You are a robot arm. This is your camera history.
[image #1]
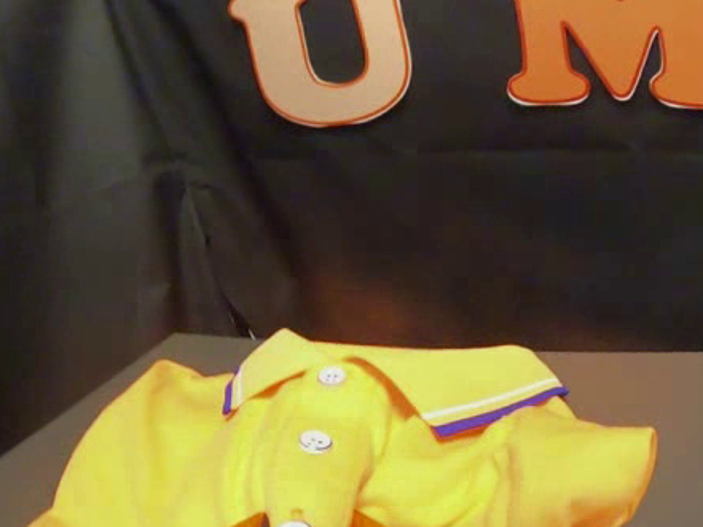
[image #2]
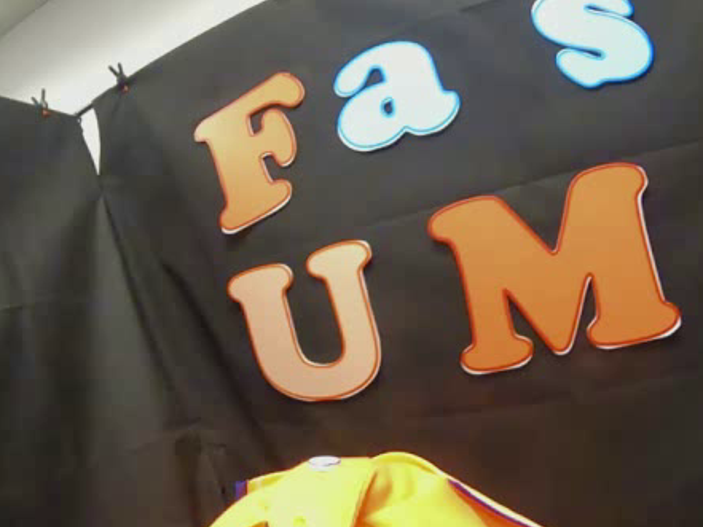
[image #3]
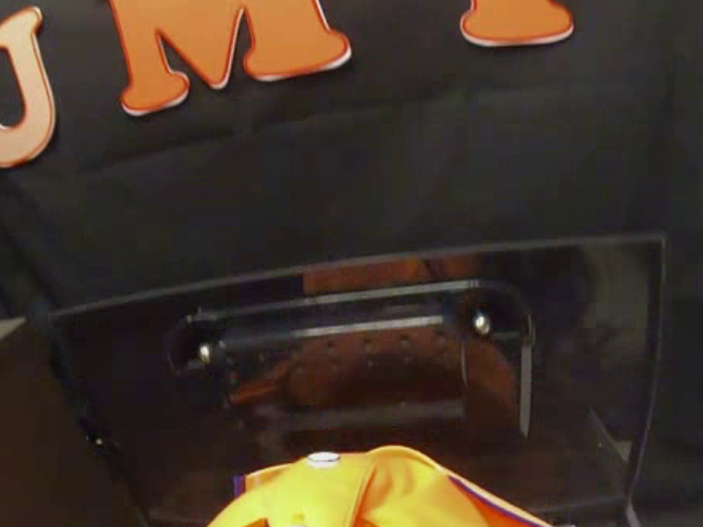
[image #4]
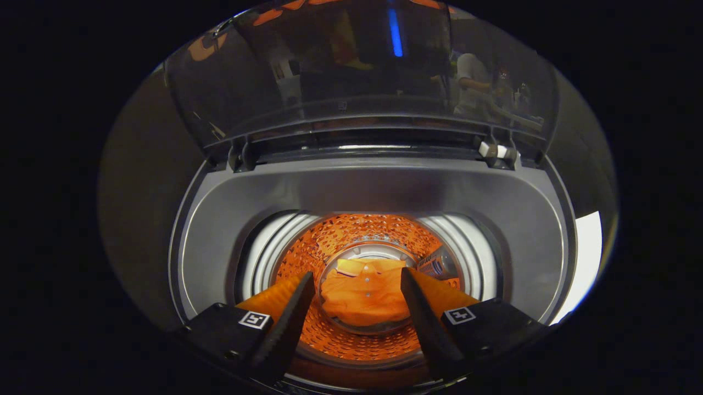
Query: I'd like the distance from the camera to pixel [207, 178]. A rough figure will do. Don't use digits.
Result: one hundred fifty-six millimetres
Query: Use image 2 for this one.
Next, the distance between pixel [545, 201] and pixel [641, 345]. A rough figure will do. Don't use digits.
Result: three hundred sixteen millimetres
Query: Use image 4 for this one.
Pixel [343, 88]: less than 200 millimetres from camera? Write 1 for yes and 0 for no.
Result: 1
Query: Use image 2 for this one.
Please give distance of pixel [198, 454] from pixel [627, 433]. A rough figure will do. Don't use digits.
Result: eight hundred sixty-one millimetres
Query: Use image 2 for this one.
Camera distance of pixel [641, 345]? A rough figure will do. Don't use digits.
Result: seven hundred thirty-three millimetres
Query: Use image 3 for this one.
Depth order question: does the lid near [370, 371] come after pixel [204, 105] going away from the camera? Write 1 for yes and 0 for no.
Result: 0
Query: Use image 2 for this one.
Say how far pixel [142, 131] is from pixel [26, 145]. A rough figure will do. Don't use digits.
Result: three hundred eight millimetres
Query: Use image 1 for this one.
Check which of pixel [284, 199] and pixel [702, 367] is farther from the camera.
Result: pixel [284, 199]
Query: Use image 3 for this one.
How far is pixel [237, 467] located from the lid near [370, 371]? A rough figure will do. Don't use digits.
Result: one hundred thirty-seven millimetres
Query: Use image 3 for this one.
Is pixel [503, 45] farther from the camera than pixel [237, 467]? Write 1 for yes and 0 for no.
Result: 1
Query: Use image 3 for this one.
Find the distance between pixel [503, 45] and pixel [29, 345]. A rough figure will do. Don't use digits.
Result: seven hundred nineteen millimetres
